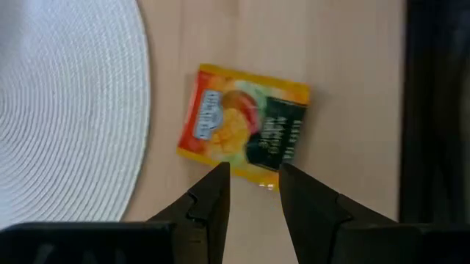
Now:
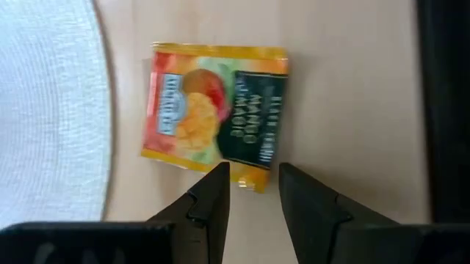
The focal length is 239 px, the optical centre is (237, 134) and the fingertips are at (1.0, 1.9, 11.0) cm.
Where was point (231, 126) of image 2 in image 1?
[259, 138]
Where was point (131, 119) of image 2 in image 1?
[169, 121]
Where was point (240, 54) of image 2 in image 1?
[272, 84]
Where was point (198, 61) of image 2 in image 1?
[237, 84]
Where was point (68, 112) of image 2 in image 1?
[105, 108]
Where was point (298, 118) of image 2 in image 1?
[312, 139]
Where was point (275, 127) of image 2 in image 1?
[294, 143]
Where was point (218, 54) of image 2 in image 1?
[254, 81]
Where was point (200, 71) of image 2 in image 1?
[238, 92]
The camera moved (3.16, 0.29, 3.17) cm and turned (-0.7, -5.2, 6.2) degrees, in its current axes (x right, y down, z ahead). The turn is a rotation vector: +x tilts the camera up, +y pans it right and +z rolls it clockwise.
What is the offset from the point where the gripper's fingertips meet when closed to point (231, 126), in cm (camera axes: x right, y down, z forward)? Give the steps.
In image 1: (259, 138)
Lens distortion: small
Corrected for the turn = (259, 138) rotated by (0.7, 5.2, -6.2) degrees = (281, 132)
Shift in x = 281 - 231 = 50 px
Pixels from centre = 281 - 237 = 44 px
Depth = (focal length * move right - pixels from centre * move ahead) / shift = (239 * 3.16 - 44 * 3.17) / 50 = (755.24 - 139.48) / 50 = 615.76 / 50 = 12.3 cm
Right of the camera = (x - centre x) * depth / focal length = (231 - 237) * 12.3 / 239 = -0.3 cm
Down from the camera = (y - centre y) * depth / focal length = (126 - 134) * 12.3 / 239 = -0.4 cm
From the fingertips = (right, down, depth) - fingertips = (-0.3, -0.4, 12.3) - (1.0, 1.9, 11.0) = (-1.3, -2.3, 1.3) cm
Between the fingers? no
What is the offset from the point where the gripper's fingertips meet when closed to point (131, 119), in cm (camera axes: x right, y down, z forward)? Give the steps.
In image 1: (169, 121)
Lens distortion: small
Corrected for the turn = (169, 121) rotated by (0.7, 5.2, -6.2) degrees = (191, 124)
Shift in x = 191 - 131 = 60 px
Pixels from centre = 191 - 237 = -46 px
Depth = (focal length * move right - pixels from centre * move ahead) / shift = (239 * 3.16 - (-46) * 3.17) / 60 = (755.24 - (-145.82)) / 60 = 901.06 / 60 = 15.0 cm
Right of the camera = (x - centre x) * depth / focal length = (131 - 237) * 15.0 / 239 = -6.7 cm
Down from the camera = (y - centre y) * depth / focal length = (119 - 134) * 15.0 / 239 = -0.9 cm
From the fingertips = (right, down, depth) - fingertips = (-6.7, -0.9, 15.0) - (1.0, 1.9, 11.0) = (-7.7, -2.8, 4.0) cm
Between the fingers? no
